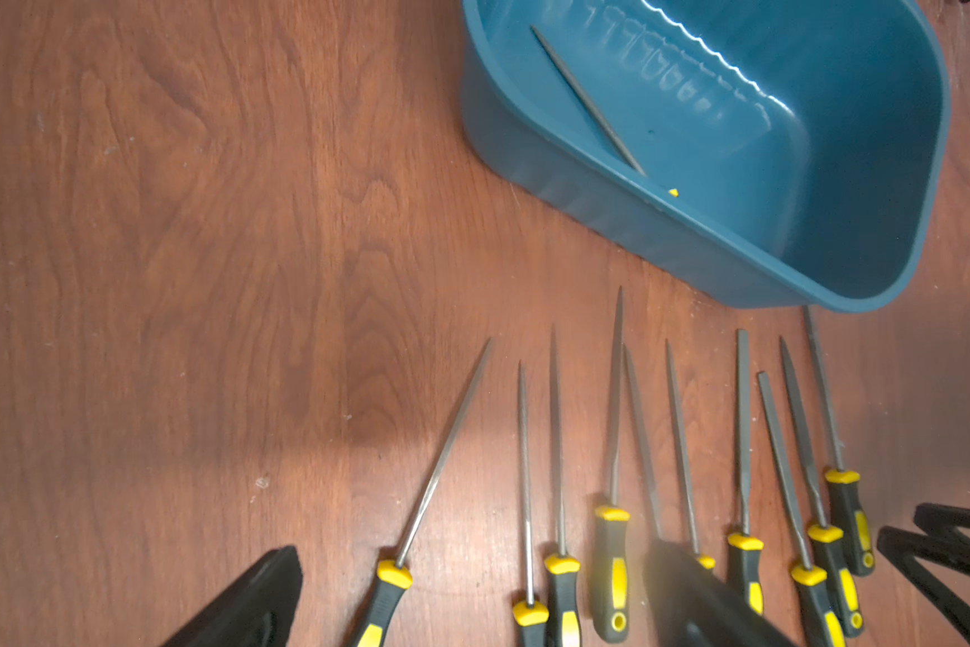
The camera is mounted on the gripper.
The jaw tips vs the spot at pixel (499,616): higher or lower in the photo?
In the photo, the jaw tips appear higher than the spot at pixel (499,616).

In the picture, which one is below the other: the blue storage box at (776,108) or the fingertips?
In the picture, the fingertips are below the blue storage box at (776,108).

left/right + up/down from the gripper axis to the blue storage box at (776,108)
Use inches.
The gripper should go 7.6 in to the right and 4.1 in up.

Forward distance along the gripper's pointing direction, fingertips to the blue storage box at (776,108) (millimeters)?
219 mm more.

